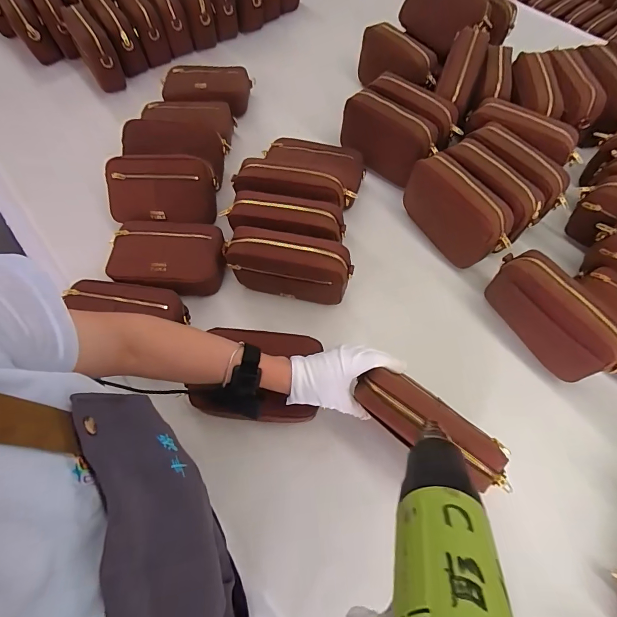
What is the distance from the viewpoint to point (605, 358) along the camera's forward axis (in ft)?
1.57

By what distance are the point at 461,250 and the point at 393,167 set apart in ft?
0.75

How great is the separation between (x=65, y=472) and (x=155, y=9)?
1093mm

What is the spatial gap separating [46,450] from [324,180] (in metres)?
0.52

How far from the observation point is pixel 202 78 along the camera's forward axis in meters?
0.82

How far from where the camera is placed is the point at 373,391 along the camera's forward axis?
46.2 centimetres

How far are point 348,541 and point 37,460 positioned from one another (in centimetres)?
39.9

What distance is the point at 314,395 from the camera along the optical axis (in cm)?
47.2

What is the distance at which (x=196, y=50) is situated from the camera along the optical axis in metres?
0.95

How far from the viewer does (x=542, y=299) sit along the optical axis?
20.77 inches

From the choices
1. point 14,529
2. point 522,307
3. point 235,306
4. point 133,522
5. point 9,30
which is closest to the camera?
point 14,529

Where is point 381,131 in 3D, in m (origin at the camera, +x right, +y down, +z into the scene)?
(0.142, -0.343, 0.711)

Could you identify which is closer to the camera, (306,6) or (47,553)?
(47,553)

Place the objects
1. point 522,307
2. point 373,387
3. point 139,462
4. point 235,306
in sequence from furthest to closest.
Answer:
1. point 235,306
2. point 522,307
3. point 373,387
4. point 139,462

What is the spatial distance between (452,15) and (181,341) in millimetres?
903

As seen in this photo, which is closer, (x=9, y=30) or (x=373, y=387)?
(x=373, y=387)

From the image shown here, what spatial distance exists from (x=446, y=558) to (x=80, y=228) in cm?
123.3

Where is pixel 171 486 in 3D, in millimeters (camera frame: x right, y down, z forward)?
(-101, 131, 270)

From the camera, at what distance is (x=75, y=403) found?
23.8cm

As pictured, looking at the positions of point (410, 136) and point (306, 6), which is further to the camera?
point (306, 6)

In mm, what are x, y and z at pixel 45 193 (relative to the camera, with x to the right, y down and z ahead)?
(-785, -344, 1095)

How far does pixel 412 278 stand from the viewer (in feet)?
2.12

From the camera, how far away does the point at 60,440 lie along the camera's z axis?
0.23 meters
